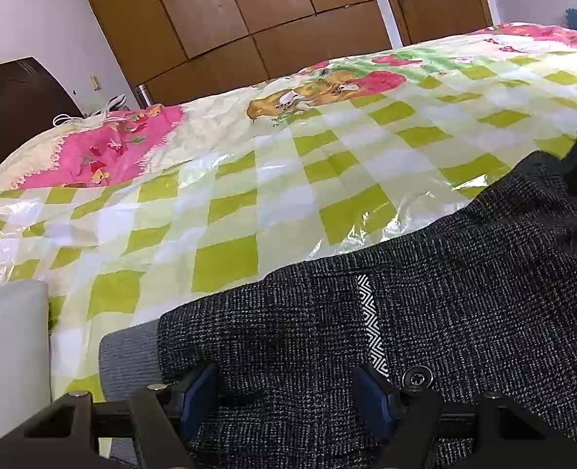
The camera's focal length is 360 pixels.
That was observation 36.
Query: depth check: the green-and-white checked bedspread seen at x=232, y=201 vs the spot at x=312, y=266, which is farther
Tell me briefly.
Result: Farther: the green-and-white checked bedspread seen at x=232, y=201
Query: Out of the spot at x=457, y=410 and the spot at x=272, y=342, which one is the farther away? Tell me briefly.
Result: I'd go with the spot at x=272, y=342.
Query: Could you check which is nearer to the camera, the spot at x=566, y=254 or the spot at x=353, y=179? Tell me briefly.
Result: The spot at x=566, y=254 is in front.
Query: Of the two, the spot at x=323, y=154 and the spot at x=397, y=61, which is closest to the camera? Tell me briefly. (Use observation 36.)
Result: Closer: the spot at x=323, y=154
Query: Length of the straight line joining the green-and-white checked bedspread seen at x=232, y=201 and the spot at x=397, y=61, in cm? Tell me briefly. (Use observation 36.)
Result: approx 65.0 centimeters
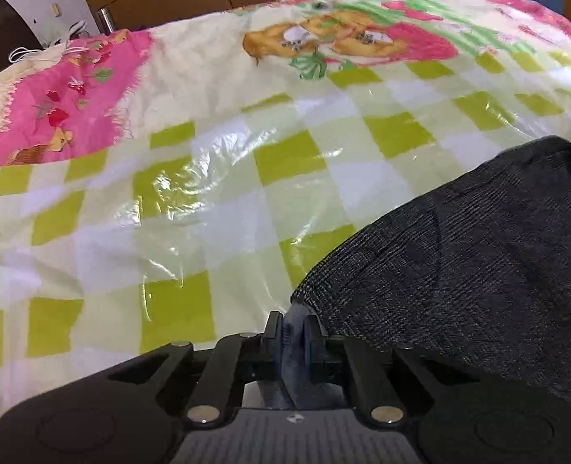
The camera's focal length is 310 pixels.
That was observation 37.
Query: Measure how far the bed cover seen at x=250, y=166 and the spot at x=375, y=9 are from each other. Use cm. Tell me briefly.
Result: I'd say 55.7 centimeters.
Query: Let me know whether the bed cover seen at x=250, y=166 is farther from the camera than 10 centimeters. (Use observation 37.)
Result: Yep.
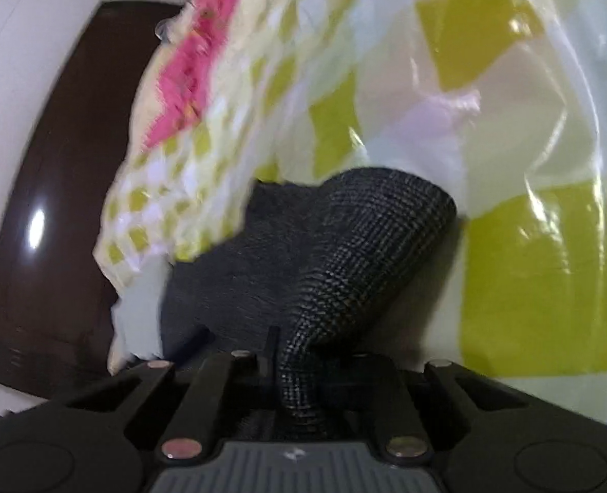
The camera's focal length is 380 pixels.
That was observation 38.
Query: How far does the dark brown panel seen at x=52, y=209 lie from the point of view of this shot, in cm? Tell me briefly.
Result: Its depth is about 100.3 centimeters.
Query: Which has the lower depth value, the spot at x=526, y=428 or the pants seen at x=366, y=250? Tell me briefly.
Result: the spot at x=526, y=428
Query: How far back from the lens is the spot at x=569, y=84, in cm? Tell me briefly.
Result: Maybe 8.9 centimeters.
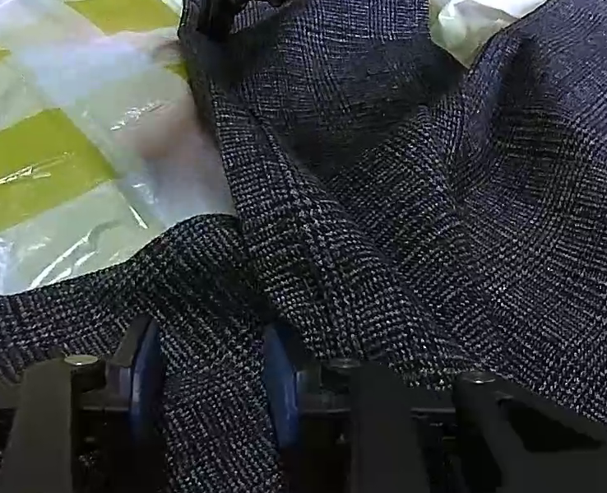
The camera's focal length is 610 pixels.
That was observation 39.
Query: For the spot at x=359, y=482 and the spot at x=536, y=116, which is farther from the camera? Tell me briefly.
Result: Looks like the spot at x=536, y=116.
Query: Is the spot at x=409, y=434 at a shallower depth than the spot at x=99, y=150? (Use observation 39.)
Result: Yep.
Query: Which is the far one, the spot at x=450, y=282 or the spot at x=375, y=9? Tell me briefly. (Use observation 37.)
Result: My answer is the spot at x=375, y=9.
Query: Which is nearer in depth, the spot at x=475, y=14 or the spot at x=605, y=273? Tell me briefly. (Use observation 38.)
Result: The spot at x=605, y=273 is nearer the lens.
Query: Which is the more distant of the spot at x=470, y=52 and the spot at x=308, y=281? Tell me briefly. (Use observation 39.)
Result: Probably the spot at x=470, y=52.
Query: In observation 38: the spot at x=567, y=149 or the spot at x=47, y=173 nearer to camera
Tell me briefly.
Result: The spot at x=567, y=149, I think.
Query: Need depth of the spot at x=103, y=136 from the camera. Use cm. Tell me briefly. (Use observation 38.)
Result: Around 109.3 centimeters.
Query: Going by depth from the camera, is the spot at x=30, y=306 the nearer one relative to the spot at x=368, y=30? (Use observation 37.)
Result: Yep.
